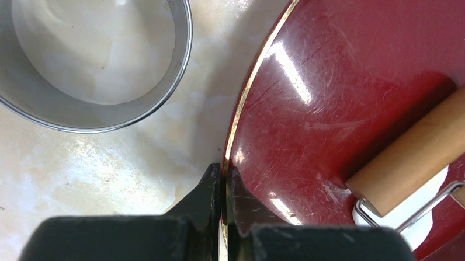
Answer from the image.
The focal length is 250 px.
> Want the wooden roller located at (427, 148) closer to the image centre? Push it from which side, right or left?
Right
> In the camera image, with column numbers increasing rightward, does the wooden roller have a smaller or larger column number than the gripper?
Larger
